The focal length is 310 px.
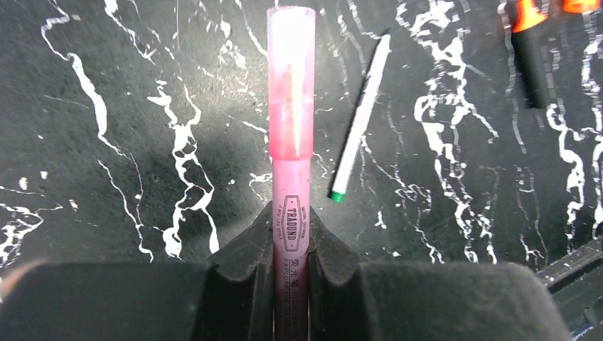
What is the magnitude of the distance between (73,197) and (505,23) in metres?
0.357

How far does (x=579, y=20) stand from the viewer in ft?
0.930

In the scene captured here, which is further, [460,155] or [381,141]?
[460,155]

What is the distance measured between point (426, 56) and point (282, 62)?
207mm

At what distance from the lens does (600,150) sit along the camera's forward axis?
0.315 meters

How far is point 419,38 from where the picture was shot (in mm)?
240

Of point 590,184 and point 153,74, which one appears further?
point 590,184

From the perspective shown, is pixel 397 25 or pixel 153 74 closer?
pixel 153 74

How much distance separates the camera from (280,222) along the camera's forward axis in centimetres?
8.9

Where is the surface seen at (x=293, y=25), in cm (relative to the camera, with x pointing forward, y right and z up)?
(7.8, -0.1, 3.8)

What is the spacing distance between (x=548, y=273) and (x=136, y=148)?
0.408m

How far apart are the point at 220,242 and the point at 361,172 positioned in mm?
118

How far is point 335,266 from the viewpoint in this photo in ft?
0.247

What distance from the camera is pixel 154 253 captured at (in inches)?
8.14

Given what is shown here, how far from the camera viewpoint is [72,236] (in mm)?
191

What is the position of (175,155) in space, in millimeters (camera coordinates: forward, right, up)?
(202, -79, 12)

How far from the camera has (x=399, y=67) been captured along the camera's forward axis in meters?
0.239

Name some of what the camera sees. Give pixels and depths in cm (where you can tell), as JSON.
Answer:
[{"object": "orange cap", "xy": [579, 5]}, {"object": "pale pink cap", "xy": [291, 81], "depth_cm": 8.0}, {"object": "slim pink pen", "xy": [291, 192], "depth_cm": 8.6}, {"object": "white pen", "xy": [360, 117], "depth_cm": 22.7}]
